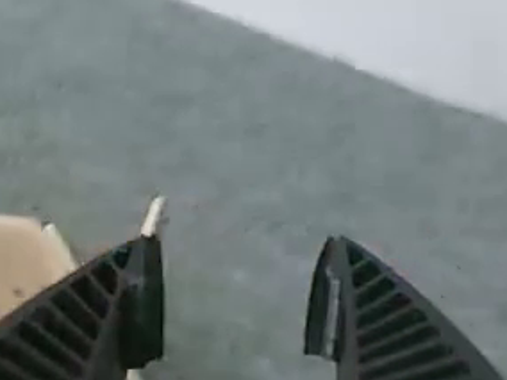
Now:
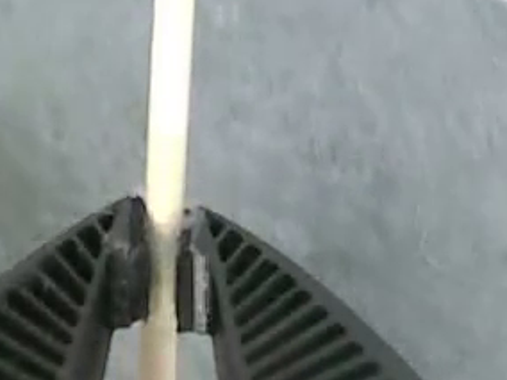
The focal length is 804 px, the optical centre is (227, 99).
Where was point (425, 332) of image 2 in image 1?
out of view
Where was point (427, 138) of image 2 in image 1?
out of view
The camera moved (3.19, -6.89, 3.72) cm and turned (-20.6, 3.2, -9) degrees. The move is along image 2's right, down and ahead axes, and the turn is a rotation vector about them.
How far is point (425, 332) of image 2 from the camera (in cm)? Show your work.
Same point in image 1: out of view, so can't triangulate
Estimated depth: about 39.8 cm
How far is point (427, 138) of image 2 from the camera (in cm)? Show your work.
Same point in image 1: out of view, so can't triangulate
Estimated depth: about 44.8 cm
